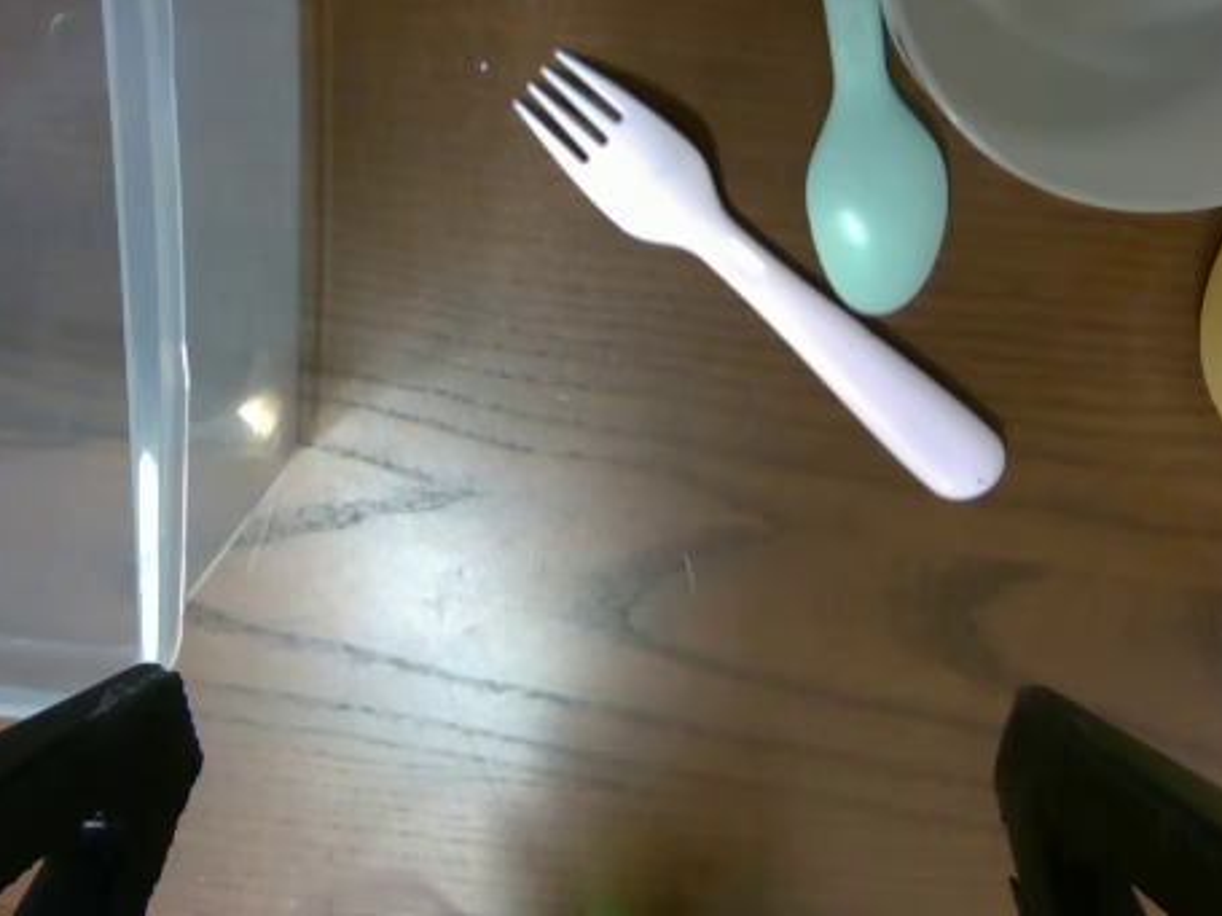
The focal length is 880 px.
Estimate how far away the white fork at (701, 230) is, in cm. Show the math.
Actual size ≈ 15.4 cm
Edges: (548, 85), (979, 493)
Size in the image = √((979 - 548)² + (493 - 85)²) = 593 px
Depth = focal length × actual size / size in the image = 880 × 15.4 / 593 = 22.9 cm
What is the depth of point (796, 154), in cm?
21.5
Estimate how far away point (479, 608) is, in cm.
26.0
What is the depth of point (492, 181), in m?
0.221
